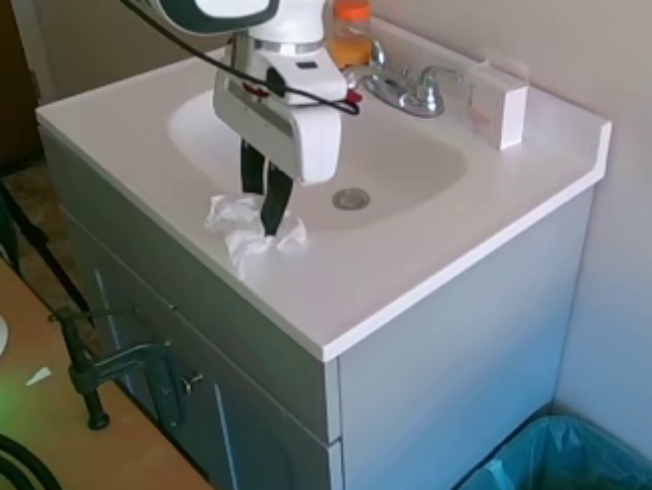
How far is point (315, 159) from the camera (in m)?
0.748
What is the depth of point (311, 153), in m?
0.743
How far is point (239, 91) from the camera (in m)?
0.829
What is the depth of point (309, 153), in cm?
74.2
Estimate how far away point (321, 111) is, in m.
0.743
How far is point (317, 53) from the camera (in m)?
0.771
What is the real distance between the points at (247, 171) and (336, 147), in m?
0.143
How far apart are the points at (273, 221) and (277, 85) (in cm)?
17.1
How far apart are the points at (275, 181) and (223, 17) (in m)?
0.192
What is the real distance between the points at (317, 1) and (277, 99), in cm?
10.0
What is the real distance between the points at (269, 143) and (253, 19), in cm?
13.9
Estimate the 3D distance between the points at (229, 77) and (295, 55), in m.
0.127
